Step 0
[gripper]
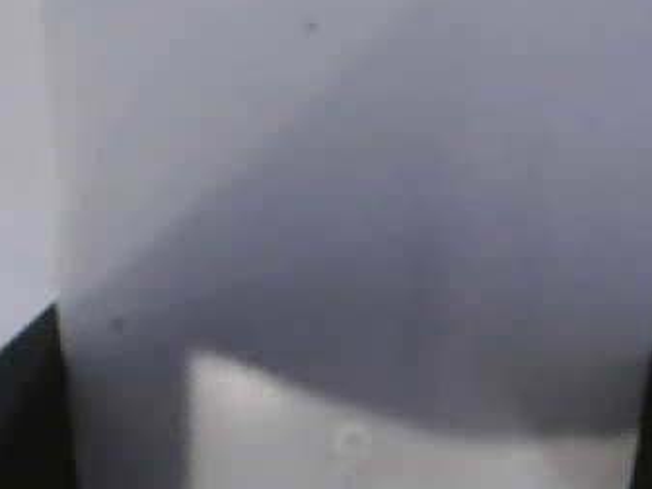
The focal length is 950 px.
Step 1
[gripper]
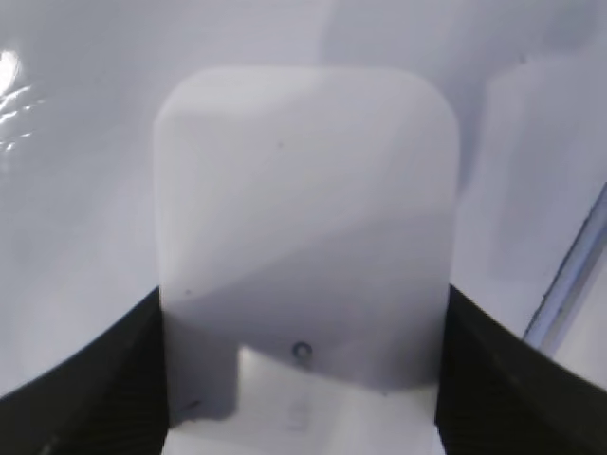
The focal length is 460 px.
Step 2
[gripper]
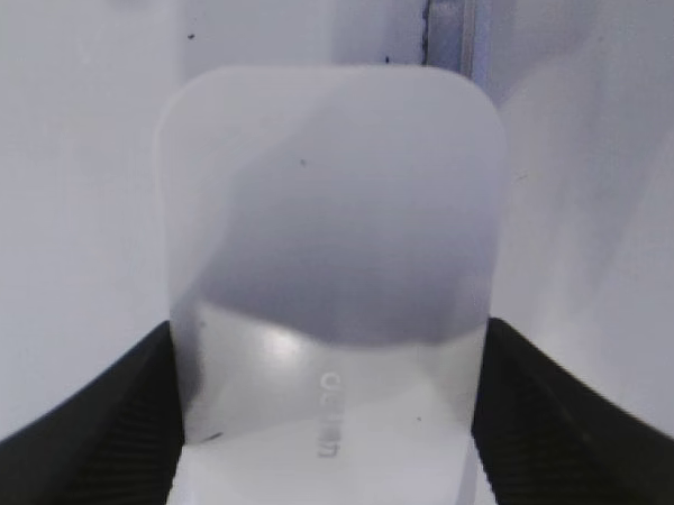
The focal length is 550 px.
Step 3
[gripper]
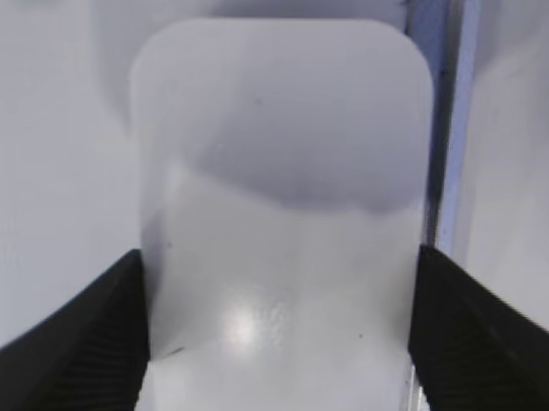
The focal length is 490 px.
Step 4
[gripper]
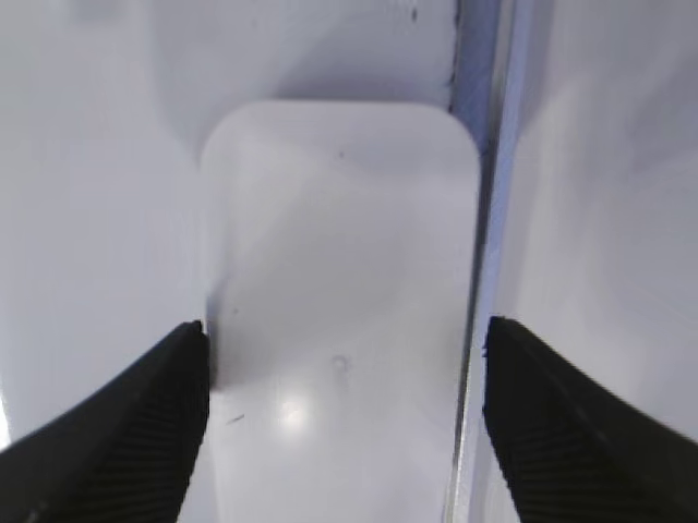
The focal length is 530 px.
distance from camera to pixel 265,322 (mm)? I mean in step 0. It's 101 mm away.
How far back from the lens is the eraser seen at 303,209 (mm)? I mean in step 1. About 95 mm.
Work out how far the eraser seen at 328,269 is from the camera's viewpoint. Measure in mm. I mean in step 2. The camera is 99 mm from the eraser seen at 328,269.
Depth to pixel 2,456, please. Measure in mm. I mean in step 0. I'd estimate 88 mm.
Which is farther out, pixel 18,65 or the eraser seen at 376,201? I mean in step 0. Pixel 18,65, it's more distant.
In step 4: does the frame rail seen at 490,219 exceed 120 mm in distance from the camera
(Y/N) Y
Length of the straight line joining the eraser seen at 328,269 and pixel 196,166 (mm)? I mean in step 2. It's about 29 mm.
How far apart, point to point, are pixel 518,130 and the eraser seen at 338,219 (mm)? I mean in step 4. The distance is about 68 mm.
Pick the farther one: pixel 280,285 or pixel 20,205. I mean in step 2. That would be pixel 20,205.
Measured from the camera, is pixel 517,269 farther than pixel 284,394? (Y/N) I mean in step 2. Y
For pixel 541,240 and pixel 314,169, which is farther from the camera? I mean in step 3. Farther: pixel 541,240
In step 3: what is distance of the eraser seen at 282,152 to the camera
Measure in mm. It's roughly 100 mm from the lens.
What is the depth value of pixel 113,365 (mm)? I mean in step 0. 104 mm.
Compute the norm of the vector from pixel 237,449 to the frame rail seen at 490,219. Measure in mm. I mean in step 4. Just about 97 mm.
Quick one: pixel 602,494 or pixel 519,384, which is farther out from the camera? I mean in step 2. I think pixel 519,384.
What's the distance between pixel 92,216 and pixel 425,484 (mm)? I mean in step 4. approx 119 mm
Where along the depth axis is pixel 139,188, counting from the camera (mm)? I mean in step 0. Looks like 96 mm.
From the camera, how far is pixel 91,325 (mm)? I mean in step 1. The camera is 249 mm from pixel 91,325.
